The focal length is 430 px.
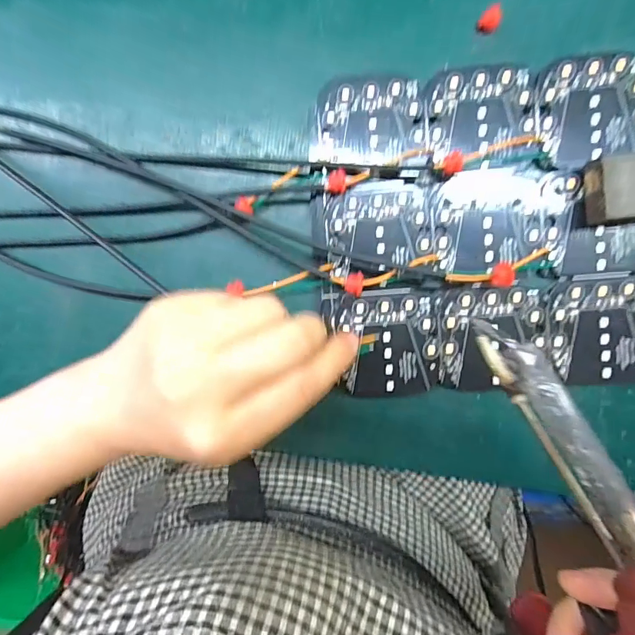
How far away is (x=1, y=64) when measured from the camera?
0.24m

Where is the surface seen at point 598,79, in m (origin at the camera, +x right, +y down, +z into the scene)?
(0.137, -0.116, 0.212)

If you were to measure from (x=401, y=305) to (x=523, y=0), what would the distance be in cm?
16.6

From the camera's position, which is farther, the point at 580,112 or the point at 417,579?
the point at 417,579

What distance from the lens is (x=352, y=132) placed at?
0.22 meters

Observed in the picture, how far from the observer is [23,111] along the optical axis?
0.24 m

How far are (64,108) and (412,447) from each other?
26.8 cm

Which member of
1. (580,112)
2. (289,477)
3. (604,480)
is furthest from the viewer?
(289,477)

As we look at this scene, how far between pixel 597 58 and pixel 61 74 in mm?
277

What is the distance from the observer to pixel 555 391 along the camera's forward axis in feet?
0.53

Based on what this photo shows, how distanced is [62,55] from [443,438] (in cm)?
29.4

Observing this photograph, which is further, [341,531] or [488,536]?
[488,536]

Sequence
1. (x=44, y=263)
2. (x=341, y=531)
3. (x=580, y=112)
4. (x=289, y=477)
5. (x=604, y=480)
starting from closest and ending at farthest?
(x=604, y=480), (x=580, y=112), (x=44, y=263), (x=341, y=531), (x=289, y=477)

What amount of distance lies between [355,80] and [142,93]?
0.378ft

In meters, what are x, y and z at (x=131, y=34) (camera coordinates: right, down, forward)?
(-0.101, -0.153, 0.234)

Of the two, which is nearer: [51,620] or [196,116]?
[51,620]

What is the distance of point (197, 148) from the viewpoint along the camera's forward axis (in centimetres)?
23.5

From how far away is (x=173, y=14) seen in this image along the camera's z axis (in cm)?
23.1

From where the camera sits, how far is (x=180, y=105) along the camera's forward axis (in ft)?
0.77

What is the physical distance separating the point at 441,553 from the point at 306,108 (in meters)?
0.31

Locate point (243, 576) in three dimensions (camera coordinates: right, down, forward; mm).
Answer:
(-30, 104, 174)

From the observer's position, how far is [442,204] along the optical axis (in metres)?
0.22

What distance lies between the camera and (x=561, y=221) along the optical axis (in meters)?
0.22
